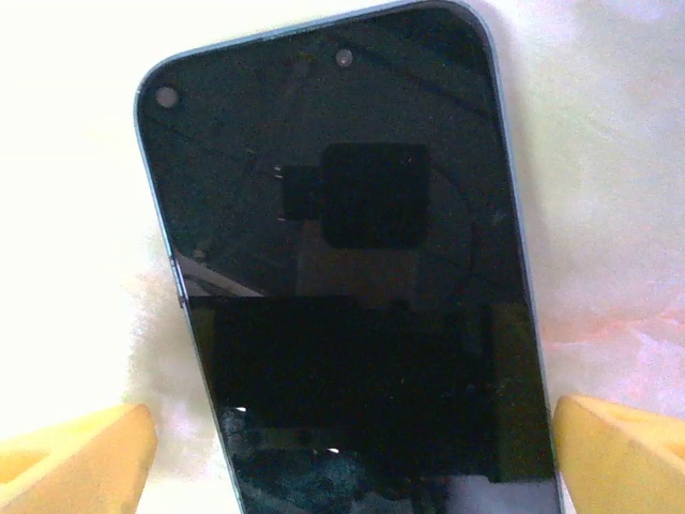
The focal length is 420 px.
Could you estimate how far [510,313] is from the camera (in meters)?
0.091

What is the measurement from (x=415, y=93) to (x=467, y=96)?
0.010 metres

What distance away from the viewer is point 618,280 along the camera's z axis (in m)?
0.095

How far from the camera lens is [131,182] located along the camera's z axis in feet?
0.306

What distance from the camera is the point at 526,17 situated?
88mm

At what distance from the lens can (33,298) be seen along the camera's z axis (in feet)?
0.317

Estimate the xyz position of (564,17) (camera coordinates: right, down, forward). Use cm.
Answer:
(4.7, -5.1, 8.8)

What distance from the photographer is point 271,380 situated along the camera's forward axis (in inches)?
3.65

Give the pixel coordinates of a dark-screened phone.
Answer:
(344, 290)

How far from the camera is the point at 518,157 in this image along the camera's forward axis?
9.2 cm

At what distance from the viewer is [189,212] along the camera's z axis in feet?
0.291

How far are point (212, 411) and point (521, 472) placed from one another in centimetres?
7.3

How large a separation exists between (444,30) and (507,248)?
0.151 feet

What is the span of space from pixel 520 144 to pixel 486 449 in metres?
0.069

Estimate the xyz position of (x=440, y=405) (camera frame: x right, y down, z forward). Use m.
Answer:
(0.021, 0.033, 0.093)
